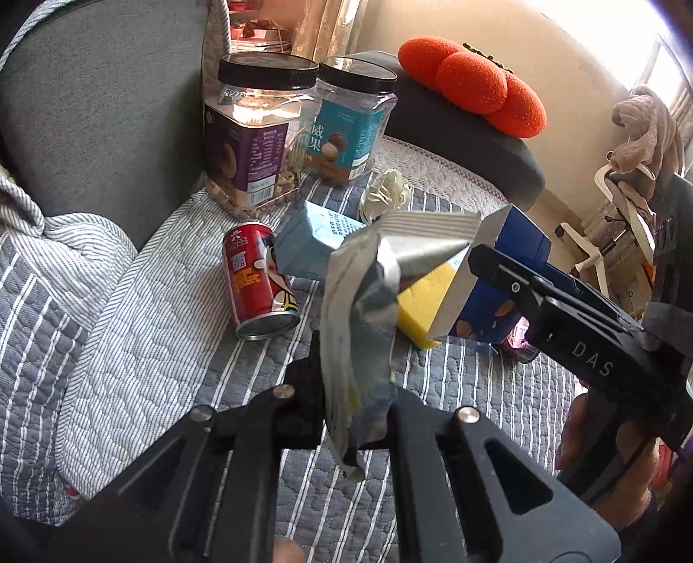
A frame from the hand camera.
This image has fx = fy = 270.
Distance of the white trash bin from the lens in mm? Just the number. no white trash bin in view
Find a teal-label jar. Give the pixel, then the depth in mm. (351, 121), 251 millimetres
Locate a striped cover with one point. (151, 338)
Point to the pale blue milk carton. (310, 247)
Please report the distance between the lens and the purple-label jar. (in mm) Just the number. 190
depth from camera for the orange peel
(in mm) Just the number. no orange peel in this image
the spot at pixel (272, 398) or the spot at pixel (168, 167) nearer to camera spot at pixel (272, 398)
